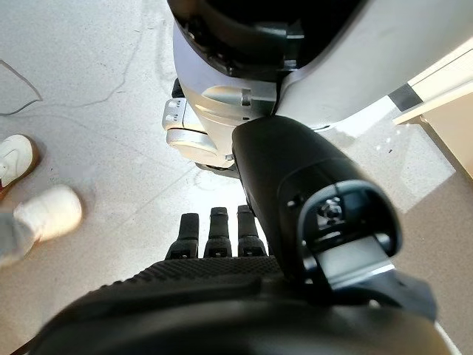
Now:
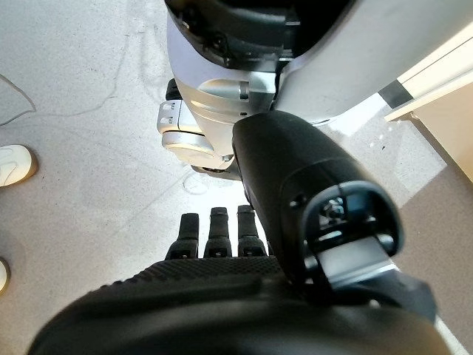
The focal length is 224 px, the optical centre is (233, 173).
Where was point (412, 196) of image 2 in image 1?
[418, 201]
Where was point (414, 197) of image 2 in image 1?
[420, 203]
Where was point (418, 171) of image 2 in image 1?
[425, 177]
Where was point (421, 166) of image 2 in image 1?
[429, 171]
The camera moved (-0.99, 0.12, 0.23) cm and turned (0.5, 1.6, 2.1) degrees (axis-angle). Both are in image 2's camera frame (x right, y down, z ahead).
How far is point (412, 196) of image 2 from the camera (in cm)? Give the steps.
Match in image 1: (418, 201)
Lens distortion: small
Corrected for the turn = (418, 201) rotated by (-0.5, -1.6, -2.1) degrees = (409, 196)
Disparity in x = 409 − 412 = -3 px, too small to triangulate
Depth ≈ 77.5 cm
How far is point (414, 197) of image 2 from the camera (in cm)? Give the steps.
Match in image 1: (420, 203)
Lens distortion: small
Corrected for the turn = (420, 203) rotated by (-0.5, -1.6, -2.1) degrees = (411, 198)
Disparity in x = 411 − 414 = -3 px, too small to triangulate
Depth ≈ 77.5 cm
